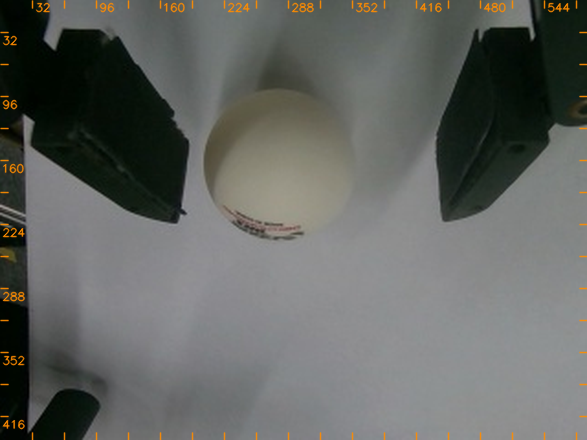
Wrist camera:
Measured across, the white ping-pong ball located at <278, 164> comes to 38 mm.
